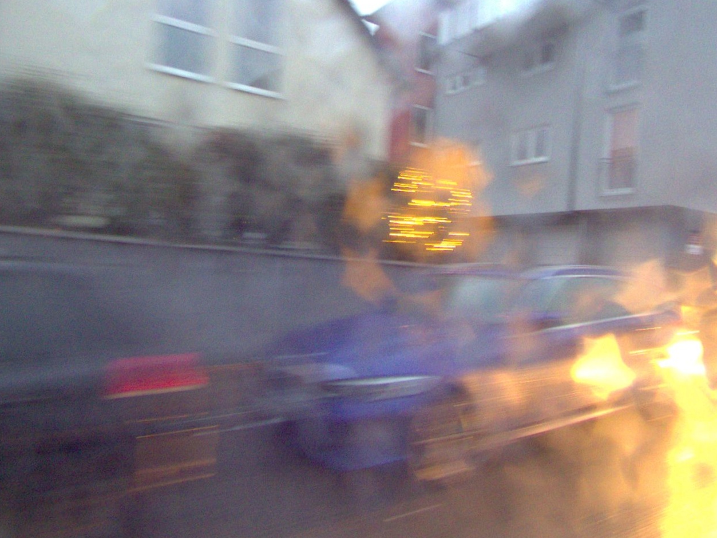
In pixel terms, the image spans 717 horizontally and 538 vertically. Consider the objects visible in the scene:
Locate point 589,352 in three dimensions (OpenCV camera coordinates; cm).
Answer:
(186, 65, 488)

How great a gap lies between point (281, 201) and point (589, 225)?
47.9 feet

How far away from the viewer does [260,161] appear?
6840mm

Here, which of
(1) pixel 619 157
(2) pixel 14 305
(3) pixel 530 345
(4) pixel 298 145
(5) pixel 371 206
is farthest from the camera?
(1) pixel 619 157

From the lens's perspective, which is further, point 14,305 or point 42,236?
point 42,236

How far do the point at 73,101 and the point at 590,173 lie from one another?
16.0 m

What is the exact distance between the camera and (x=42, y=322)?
2490 millimetres

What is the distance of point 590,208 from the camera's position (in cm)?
1847

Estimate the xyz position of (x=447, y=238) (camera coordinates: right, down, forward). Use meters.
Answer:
(1.35, -0.45, 9.00)

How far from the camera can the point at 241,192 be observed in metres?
6.58

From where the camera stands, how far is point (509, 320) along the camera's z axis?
4.50 m

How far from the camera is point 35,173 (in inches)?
201

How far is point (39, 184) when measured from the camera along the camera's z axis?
17.0 feet

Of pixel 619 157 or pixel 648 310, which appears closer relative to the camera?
pixel 648 310

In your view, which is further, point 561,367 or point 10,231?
point 10,231

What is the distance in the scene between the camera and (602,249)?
18.9 m

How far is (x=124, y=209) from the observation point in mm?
5731

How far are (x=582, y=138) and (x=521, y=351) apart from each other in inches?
616

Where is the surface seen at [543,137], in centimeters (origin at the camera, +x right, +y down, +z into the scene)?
(606, -419, 1947)

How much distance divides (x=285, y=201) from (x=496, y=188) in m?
15.5

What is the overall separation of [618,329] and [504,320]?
148 cm

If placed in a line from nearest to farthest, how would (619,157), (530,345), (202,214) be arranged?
(530,345) < (202,214) < (619,157)

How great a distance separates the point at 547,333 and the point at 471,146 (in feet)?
62.5
